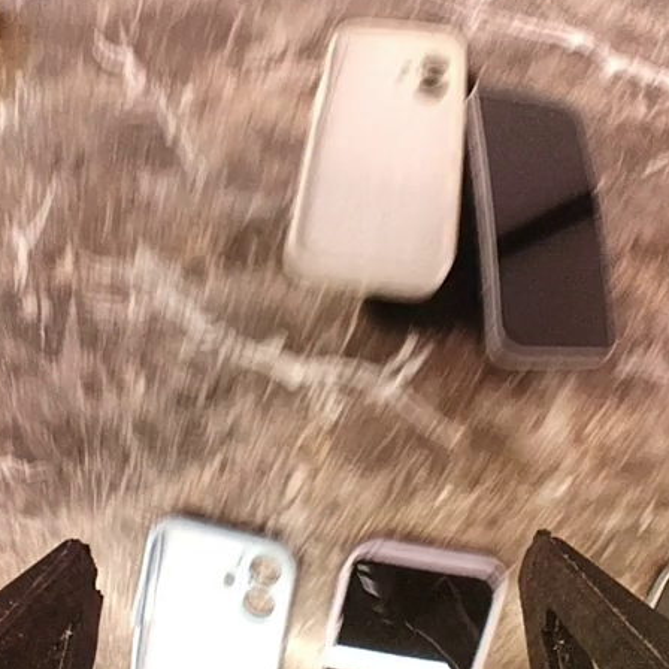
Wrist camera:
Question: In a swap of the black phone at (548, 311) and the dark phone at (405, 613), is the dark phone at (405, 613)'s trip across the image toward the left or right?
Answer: Right

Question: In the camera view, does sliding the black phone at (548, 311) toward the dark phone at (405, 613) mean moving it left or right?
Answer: Left

